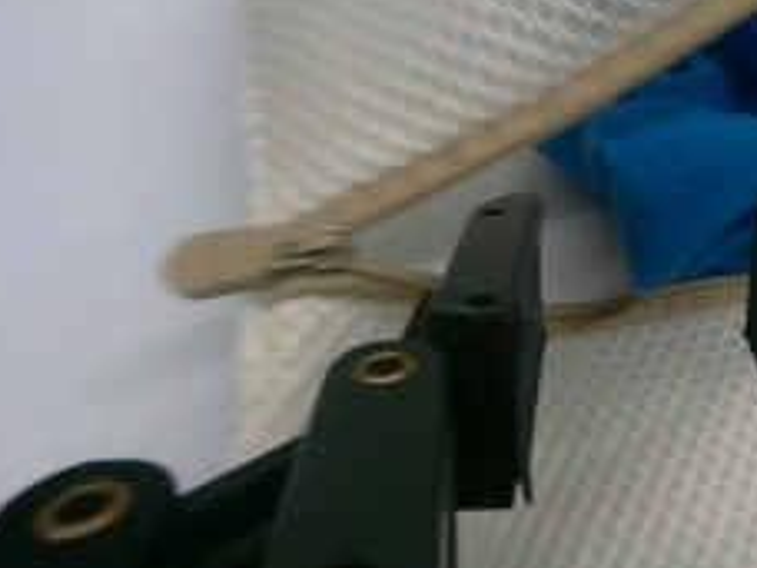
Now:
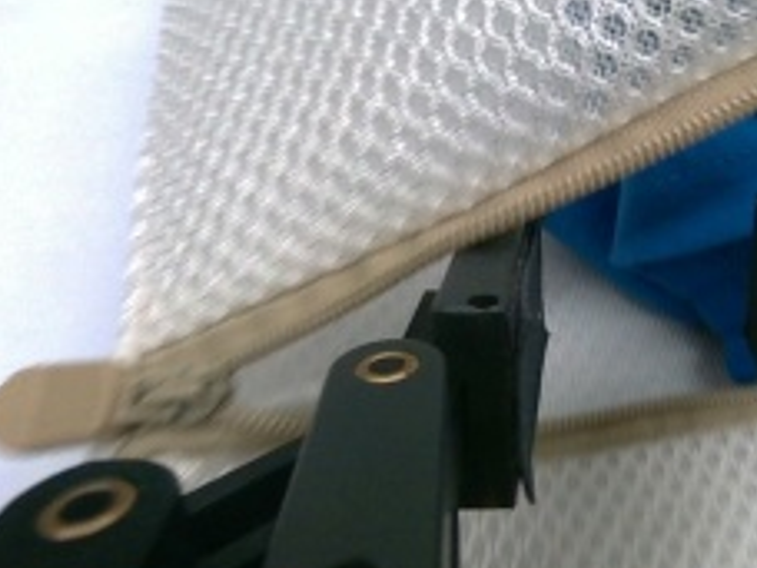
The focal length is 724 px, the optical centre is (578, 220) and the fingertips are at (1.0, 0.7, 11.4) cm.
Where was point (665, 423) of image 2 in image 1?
[672, 302]
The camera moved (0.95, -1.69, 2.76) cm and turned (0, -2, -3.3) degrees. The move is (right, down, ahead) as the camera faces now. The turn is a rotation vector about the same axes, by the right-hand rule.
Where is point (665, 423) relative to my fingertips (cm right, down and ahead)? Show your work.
In image 1: (672, 302)
Lens distortion: small
Without the rotation = (672, 302) rotated by (0, 2, 3.3) degrees = (693, 308)
Disparity in y = 308 - 423 = -115 px
Pixels from centre = 308 - 220 = 88 px
Depth = (focal length · move down - pixels from centre · move ahead) / disparity = (724 · (-1.69) - 88 · 2.76) / (-115) = (-1223.56 - 242.88) / (-115) = -1466.44 / (-115) = 12.8 cm
Right of the camera = (x - centre x) · depth / focal length = (665 - 578) · 12.8 / 724 = 1.5 cm
Down from the camera = (y - centre y) · depth / focal length = (423 - 220) · 12.8 / 724 = 3.6 cm
From the fingertips = (right, down, depth) - fingertips = (1.5, 3.6, 12.8) - (1.0, 0.7, 11.4) = (0.5, 2.9, 1.4) cm
If I closed now, would that point be between the fingertips? no
